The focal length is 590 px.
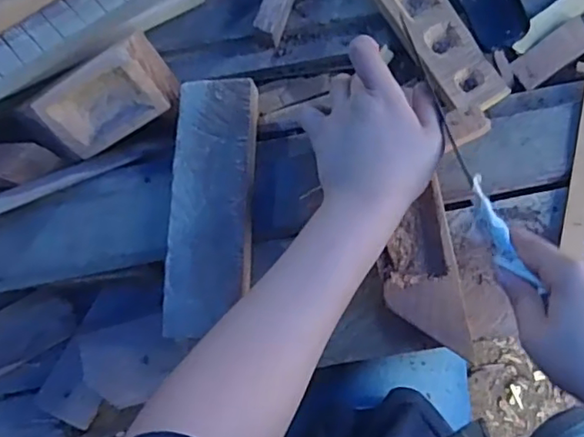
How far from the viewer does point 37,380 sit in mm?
605

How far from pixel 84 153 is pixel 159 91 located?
3.82 inches

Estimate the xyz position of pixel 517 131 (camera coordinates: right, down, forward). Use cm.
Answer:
(20.7, -8.0, 51.9)

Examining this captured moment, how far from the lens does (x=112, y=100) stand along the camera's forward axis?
23.15 inches

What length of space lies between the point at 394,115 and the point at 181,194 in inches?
8.12

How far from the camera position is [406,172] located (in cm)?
42.1

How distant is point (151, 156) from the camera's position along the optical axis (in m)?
0.587

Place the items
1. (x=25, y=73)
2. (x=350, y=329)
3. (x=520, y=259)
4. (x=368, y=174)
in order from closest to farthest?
(x=520, y=259)
(x=368, y=174)
(x=350, y=329)
(x=25, y=73)

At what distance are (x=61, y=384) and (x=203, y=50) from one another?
0.339m

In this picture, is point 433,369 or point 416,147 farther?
point 433,369

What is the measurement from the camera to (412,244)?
1.563 ft

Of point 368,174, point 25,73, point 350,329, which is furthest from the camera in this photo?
point 25,73

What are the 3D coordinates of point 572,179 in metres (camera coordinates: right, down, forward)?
(0.249, -0.035, 0.494)

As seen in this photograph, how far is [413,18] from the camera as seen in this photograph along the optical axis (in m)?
0.552

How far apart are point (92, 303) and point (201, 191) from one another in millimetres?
167

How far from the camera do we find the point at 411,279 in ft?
1.525

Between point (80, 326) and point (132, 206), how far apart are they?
129 millimetres

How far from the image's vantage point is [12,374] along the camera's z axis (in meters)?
0.612

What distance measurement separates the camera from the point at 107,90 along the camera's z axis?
58.4 cm

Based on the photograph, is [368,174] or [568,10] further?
[568,10]

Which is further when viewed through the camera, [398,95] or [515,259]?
[398,95]

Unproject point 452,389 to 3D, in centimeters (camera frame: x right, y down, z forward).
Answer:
(15.8, 16.8, 56.3)

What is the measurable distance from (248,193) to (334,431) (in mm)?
213
